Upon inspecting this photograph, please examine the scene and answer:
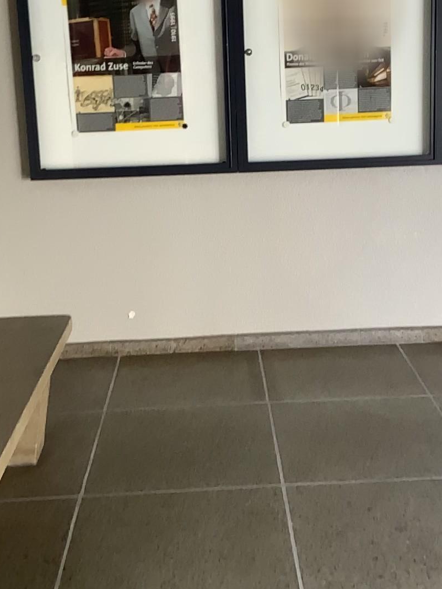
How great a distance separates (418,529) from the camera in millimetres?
2755

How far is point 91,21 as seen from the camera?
3924mm

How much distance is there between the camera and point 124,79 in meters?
4.01

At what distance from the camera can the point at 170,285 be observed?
430cm

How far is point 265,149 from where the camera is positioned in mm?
4110

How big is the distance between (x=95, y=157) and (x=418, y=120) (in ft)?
5.01

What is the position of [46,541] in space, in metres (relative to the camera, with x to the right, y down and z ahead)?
(-0.52, 0.74, 2.76)

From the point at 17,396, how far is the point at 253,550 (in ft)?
2.70

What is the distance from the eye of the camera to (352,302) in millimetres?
4350

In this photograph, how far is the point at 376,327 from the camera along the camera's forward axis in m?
4.37

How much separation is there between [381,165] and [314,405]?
1.23 metres

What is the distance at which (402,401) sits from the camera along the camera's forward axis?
144 inches

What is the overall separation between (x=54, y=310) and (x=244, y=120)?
1279mm

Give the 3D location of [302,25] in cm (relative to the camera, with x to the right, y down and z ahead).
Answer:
(37, -123, 395)

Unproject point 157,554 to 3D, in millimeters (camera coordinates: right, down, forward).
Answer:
(-183, 756, 2692)

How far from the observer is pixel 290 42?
397 cm
